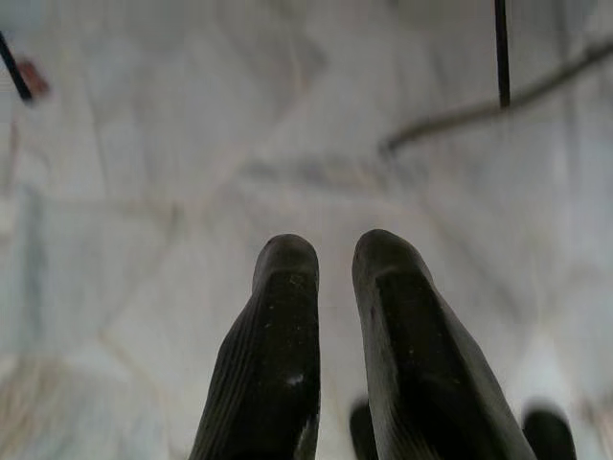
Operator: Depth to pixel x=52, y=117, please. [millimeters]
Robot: 878 mm.
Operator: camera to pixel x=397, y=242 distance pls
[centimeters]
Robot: 9.2 cm.
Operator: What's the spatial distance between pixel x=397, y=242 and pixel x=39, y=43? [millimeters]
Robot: 1183 mm.
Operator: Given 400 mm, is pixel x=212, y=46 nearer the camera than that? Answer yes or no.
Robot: No.
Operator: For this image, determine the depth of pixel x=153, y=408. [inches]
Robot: 26.2 in.
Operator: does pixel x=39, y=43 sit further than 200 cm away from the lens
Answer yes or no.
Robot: No.
